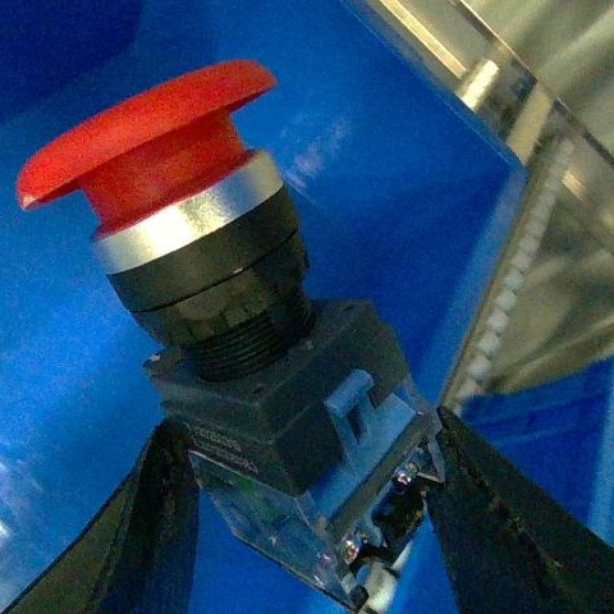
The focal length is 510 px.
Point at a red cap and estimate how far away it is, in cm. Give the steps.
Pixel: (169, 141)
Edge pixels: (127, 100), (176, 198)
Apparent size = √((176 − 127)² + (198 − 100)²) = 110 px
Real size ≈ 1.4 cm
Distance = focal length × real size / apparent size = 510 × 1.4 / 110 = 6.5 cm
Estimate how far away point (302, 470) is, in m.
0.075
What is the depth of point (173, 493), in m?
0.076
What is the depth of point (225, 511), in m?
0.098
